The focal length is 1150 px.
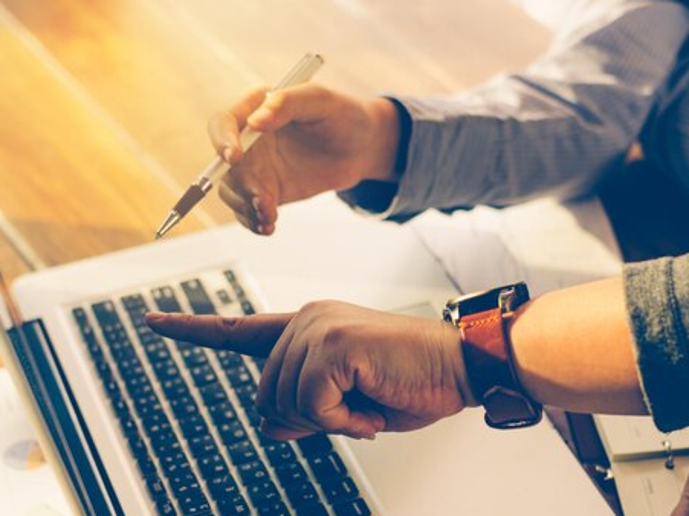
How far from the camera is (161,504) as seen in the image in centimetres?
81

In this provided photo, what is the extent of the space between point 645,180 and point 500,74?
0.64 feet

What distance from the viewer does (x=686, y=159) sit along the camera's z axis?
43.9 inches

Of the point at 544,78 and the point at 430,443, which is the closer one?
the point at 430,443

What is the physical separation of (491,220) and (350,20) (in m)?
0.40

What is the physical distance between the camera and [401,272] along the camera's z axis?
1045 mm

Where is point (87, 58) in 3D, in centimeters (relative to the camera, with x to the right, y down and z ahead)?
(-30, -23, 133)

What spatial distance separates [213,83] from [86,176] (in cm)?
20

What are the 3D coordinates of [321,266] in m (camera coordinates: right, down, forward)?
(-0.02, 0.01, 1.04)

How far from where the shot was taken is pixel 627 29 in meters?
1.15

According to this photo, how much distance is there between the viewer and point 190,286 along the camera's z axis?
3.23ft

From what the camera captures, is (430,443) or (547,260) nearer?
(430,443)

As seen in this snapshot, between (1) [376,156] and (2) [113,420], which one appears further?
(1) [376,156]

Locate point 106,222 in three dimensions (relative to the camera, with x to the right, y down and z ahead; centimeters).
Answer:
(-23, -4, 112)

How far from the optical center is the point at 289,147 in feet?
3.44

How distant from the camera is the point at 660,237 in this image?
1.09 metres

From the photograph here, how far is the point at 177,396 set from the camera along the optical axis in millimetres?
893

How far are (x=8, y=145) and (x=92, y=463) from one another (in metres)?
0.50

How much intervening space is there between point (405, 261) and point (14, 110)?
1.61ft

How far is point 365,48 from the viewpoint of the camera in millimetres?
1359

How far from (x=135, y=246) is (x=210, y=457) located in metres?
0.31
